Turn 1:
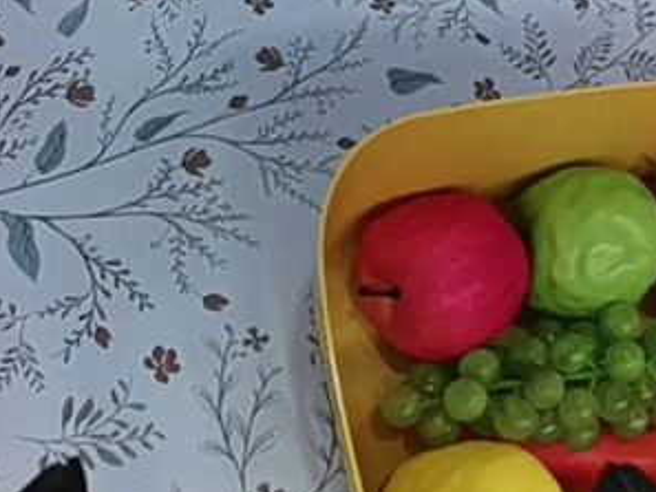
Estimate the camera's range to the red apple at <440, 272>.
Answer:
0.306m
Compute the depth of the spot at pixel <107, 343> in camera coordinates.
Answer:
0.346m
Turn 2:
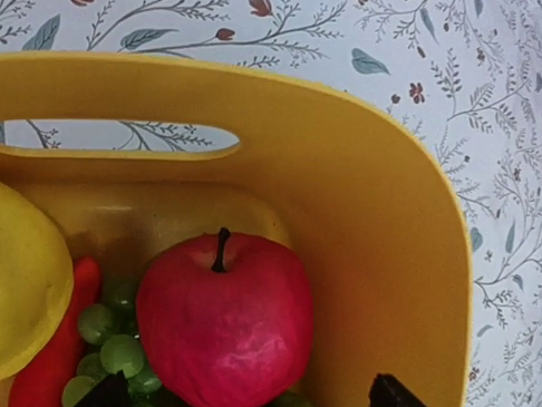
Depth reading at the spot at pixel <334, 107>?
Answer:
0.095m
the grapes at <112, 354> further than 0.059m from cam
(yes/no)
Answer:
yes
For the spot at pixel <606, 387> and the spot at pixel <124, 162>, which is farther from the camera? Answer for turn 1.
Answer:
the spot at pixel <124, 162>
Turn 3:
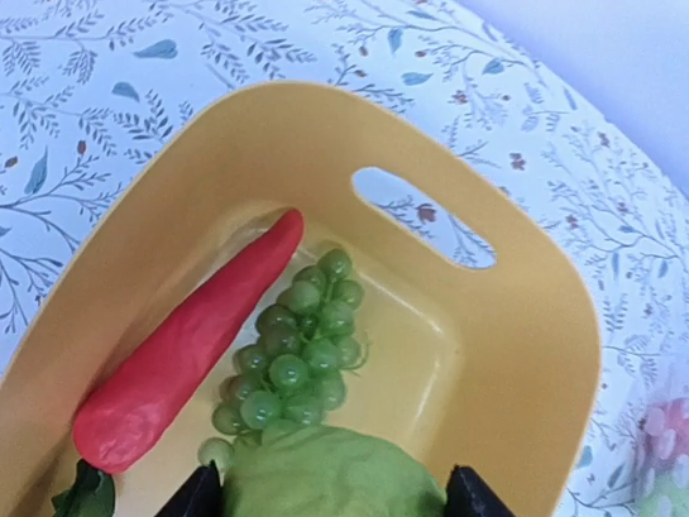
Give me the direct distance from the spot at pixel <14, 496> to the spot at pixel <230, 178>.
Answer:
0.188m
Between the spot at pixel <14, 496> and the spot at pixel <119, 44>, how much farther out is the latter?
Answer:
0.116m
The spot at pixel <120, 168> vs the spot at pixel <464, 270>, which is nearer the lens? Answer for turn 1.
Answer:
the spot at pixel <464, 270>
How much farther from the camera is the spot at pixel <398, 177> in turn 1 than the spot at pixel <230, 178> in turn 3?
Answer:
0.111m
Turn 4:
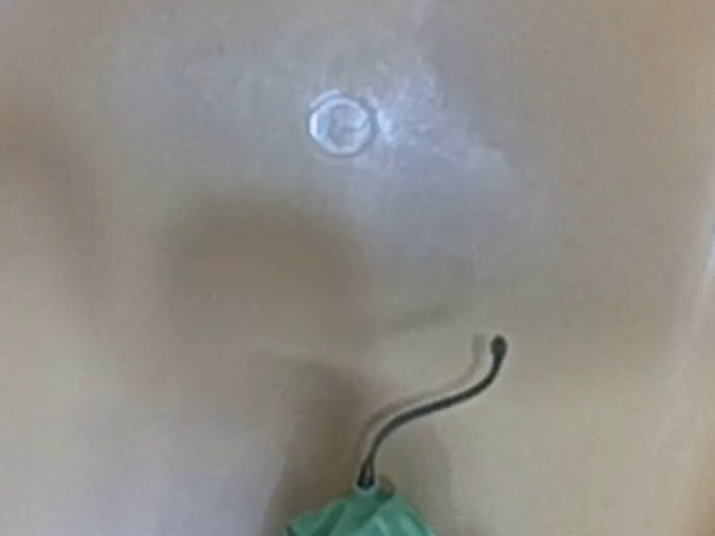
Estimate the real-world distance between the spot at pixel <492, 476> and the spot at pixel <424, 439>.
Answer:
0.016m
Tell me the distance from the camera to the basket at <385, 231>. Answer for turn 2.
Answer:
0.128m
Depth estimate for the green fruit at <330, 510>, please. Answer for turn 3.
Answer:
0.071m
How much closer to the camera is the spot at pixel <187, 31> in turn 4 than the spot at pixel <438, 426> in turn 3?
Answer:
0.094m
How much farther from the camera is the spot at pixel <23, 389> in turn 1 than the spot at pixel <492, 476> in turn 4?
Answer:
0.169m
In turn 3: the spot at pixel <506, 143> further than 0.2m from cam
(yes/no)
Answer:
yes
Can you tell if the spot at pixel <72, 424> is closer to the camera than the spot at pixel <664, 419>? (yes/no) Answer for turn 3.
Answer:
yes
